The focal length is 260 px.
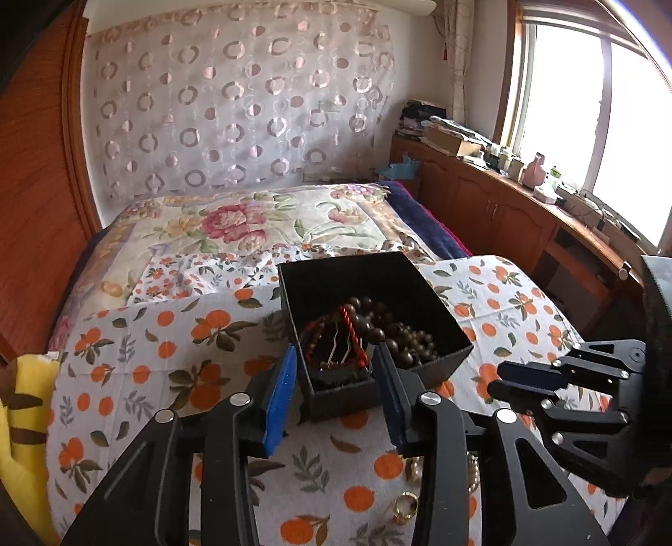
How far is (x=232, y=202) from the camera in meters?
1.050

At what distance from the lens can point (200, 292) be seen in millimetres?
523

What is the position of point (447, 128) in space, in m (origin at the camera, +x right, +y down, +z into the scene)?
(0.740, -1.036, 1.358)

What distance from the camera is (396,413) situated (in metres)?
0.073

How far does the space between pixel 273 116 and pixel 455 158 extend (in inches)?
49.91

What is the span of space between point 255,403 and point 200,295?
0.737ft

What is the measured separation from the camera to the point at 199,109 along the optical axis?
4.142 feet

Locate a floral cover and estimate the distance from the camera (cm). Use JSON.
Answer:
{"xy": [252, 219], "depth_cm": 94.5}

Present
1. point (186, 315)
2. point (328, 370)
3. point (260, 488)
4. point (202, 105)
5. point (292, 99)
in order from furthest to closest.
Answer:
1. point (292, 99)
2. point (202, 105)
3. point (186, 315)
4. point (328, 370)
5. point (260, 488)

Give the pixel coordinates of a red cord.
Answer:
(351,332)

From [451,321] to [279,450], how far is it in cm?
16.6

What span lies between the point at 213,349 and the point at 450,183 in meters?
1.681

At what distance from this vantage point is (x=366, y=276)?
0.254 metres

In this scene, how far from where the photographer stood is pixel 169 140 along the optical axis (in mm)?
1307

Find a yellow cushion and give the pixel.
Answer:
(21,420)

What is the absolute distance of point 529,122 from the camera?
1155 mm

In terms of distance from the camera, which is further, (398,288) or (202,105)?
(202,105)

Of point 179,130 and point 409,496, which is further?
point 179,130

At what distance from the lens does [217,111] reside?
1.324 m

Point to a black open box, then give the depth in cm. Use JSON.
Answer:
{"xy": [441, 336], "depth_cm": 20.4}

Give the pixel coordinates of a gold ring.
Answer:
(405, 506)

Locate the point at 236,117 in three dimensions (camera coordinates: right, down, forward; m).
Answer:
(-0.685, -1.159, 1.411)
